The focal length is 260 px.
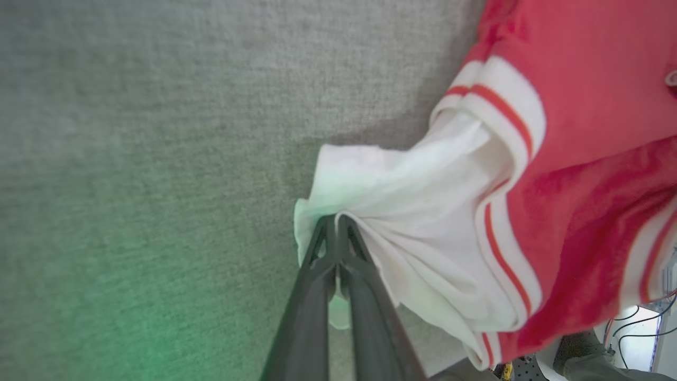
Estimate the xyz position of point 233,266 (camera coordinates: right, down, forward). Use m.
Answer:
(-0.039, 0.031, 0.098)

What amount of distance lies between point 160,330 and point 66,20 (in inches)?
4.00

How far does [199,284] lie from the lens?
3.76 inches

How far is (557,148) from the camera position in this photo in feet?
0.432

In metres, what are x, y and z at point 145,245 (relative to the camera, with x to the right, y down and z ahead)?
(-0.064, 0.021, 0.085)

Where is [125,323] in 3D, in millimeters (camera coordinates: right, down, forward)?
(-75, 50, 89)

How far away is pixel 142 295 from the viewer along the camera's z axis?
89 mm

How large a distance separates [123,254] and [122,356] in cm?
4.2

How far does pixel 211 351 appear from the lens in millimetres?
102

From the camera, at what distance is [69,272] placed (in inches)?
3.11

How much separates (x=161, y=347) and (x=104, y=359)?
0.062 ft

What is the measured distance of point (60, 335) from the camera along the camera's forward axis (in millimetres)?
82

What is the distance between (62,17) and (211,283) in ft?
0.298

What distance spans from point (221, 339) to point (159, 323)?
2.4cm

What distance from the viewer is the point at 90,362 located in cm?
8.7

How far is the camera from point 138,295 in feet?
0.291

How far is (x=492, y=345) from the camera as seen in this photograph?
0.140 meters
